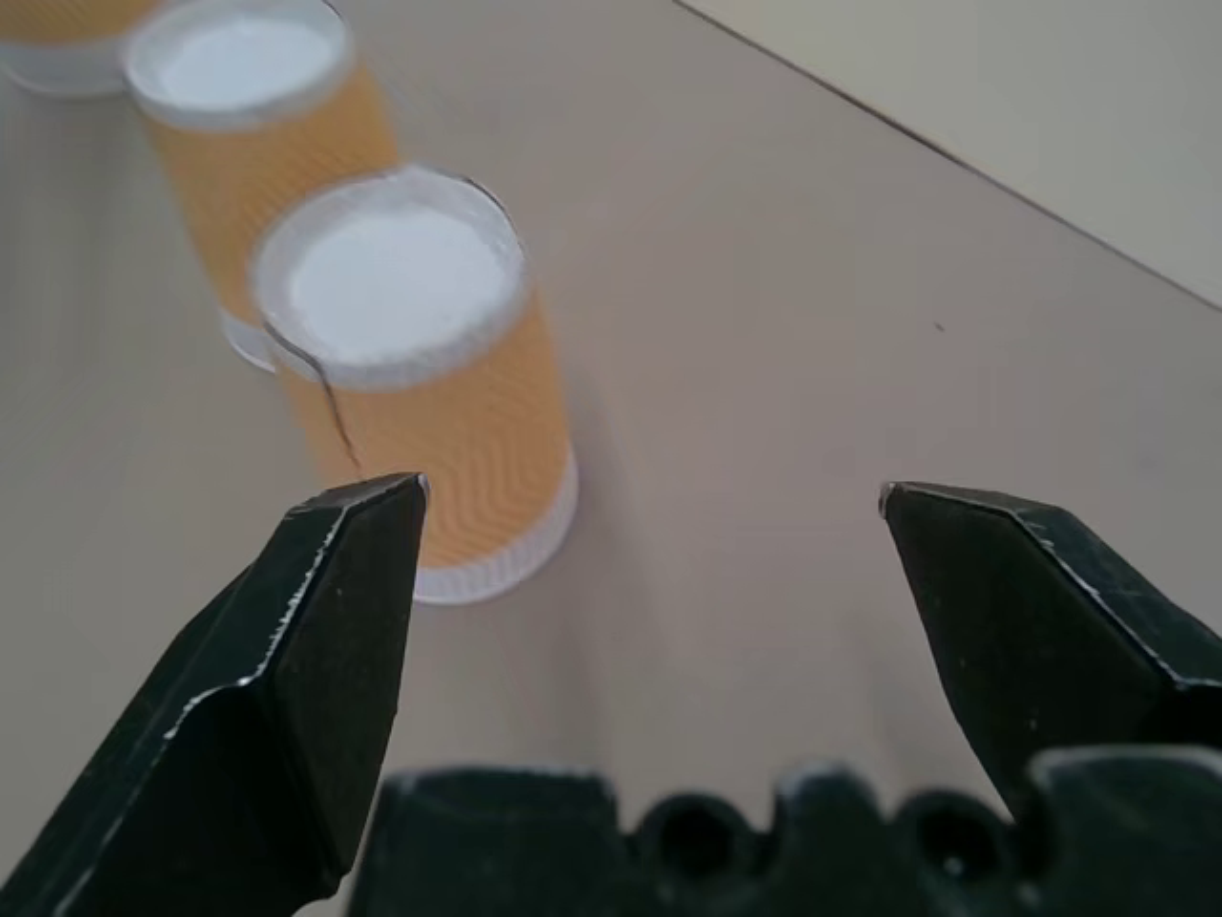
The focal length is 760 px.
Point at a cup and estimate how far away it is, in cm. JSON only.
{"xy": [401, 306], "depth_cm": 14.1}
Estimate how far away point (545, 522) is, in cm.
20.0
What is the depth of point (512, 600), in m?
0.194
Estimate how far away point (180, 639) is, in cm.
6.1
